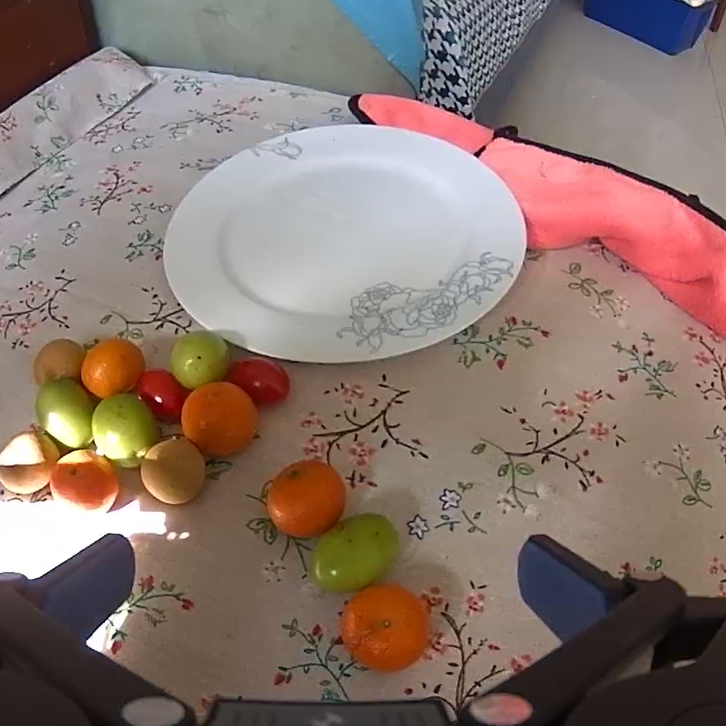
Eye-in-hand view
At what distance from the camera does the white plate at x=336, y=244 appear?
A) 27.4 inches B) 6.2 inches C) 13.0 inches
C
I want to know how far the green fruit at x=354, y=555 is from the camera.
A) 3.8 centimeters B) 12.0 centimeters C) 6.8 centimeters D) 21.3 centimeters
D
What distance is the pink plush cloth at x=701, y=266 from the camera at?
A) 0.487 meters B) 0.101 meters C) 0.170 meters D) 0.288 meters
D
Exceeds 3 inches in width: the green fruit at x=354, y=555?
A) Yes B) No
B
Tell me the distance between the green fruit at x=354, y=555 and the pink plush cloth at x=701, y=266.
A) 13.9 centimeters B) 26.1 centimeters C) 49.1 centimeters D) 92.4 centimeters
B
